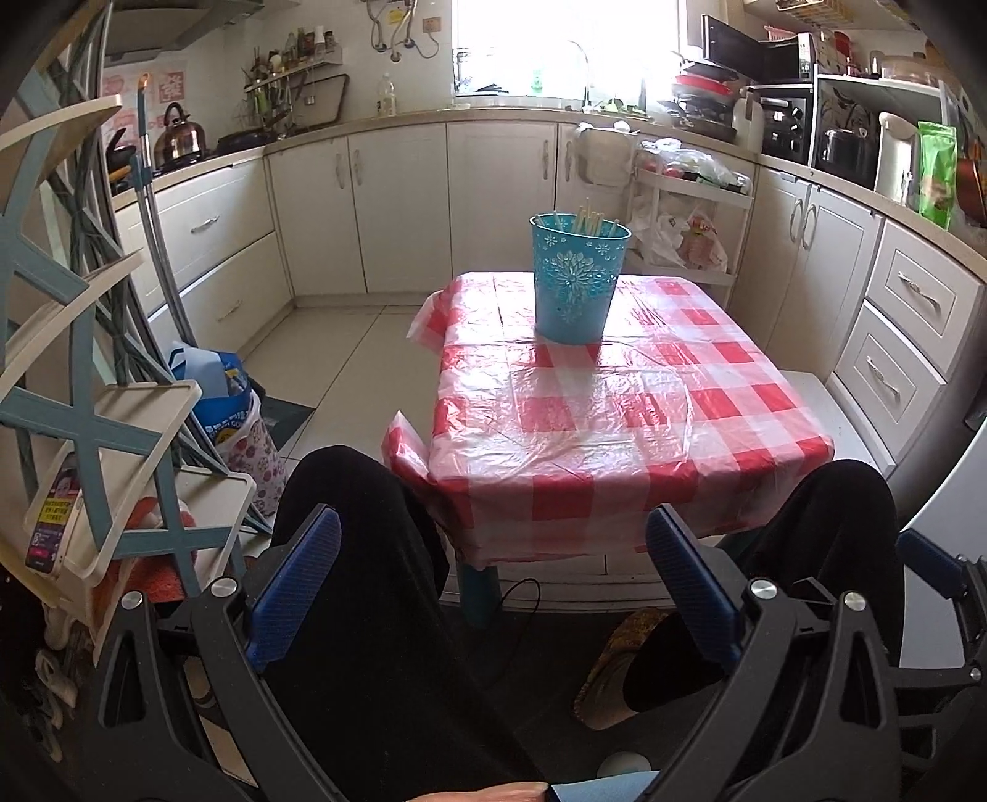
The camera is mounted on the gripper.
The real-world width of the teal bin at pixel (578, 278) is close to 10.9 centimeters.
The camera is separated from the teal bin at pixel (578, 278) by 44.3 centimeters.
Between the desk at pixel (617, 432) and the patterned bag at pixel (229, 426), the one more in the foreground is the desk.
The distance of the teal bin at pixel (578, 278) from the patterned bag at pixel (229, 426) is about 66.2 centimeters.
